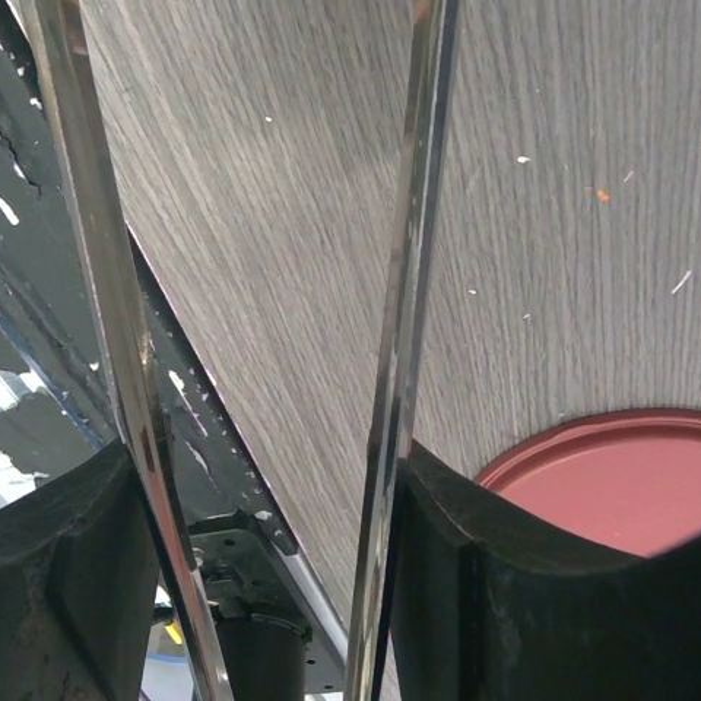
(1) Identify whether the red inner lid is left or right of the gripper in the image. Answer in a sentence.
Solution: That's right.
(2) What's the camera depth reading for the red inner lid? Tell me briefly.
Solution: About 26.8 cm from the camera.
